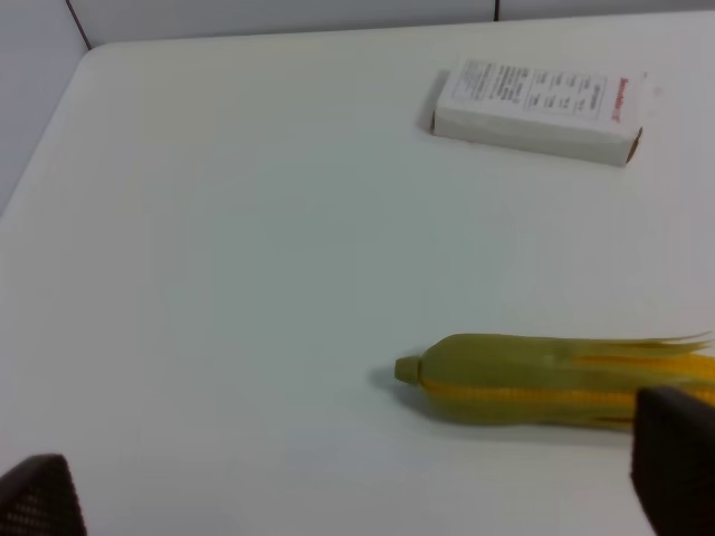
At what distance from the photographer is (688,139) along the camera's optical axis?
1.718ft

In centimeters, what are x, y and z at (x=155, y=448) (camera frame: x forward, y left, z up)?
(38.5, 11.7, -10.0)

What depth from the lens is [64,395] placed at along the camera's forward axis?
0.411 metres

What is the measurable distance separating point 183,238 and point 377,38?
283 millimetres

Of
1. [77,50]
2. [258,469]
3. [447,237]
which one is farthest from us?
[77,50]

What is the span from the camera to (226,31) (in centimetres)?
65.7

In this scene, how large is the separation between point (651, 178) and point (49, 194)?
1.486ft

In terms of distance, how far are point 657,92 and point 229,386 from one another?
0.417m

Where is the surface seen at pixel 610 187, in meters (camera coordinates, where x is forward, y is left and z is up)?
(0.496, -0.180, 0.062)

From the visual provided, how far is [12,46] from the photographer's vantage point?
1.793 ft

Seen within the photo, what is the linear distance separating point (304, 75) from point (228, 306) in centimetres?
25.8

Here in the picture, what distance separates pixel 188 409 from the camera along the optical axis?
1.312 ft

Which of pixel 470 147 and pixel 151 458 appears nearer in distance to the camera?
pixel 151 458

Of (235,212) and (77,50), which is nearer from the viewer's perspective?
(235,212)

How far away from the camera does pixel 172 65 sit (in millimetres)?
629

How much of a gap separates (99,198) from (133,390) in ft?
0.590

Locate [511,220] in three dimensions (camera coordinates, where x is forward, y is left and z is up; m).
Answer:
(0.482, -0.105, 0.037)

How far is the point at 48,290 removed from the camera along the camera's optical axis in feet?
1.524

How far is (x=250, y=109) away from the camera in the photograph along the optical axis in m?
0.580

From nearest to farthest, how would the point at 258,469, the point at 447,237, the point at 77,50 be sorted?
the point at 258,469, the point at 447,237, the point at 77,50

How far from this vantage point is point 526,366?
36.6 cm

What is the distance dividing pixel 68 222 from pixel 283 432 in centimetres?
24.5
